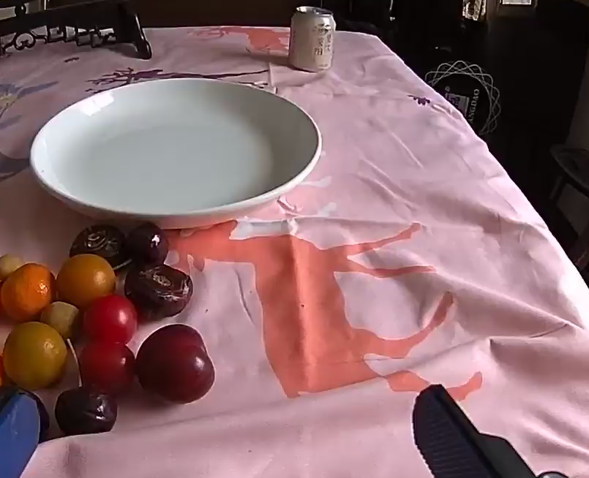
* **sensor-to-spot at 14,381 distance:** 8 inches
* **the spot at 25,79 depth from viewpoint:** 21 inches
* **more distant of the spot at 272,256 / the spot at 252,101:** The spot at 252,101
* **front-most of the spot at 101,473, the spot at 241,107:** The spot at 101,473
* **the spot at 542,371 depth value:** 10 inches
